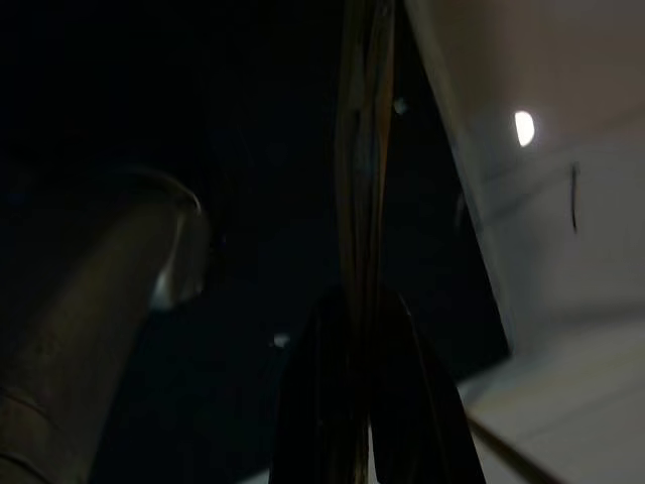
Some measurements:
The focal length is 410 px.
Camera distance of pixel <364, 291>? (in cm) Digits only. 8.7
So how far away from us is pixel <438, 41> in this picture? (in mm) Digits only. 525
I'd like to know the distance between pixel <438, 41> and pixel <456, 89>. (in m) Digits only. 0.064
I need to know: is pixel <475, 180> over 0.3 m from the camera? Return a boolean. true
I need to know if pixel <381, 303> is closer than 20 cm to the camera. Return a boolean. true
